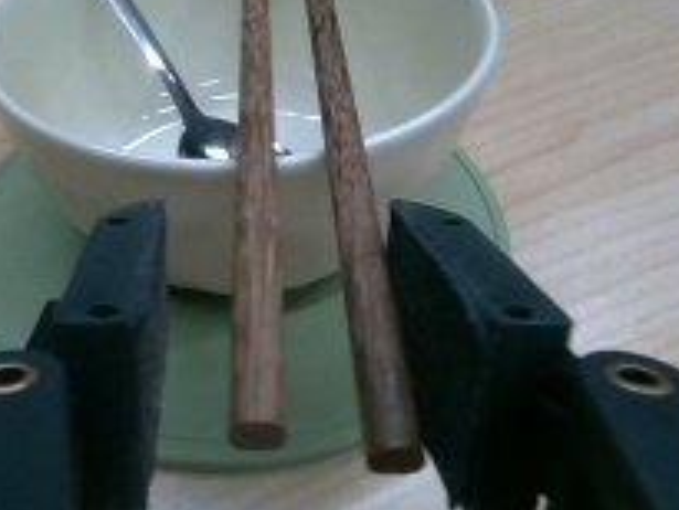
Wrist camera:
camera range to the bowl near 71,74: 0.19 meters
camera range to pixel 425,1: 0.19 meters
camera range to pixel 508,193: 0.24 meters
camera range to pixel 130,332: 0.07 meters
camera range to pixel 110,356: 0.07 meters
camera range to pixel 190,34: 0.22 meters
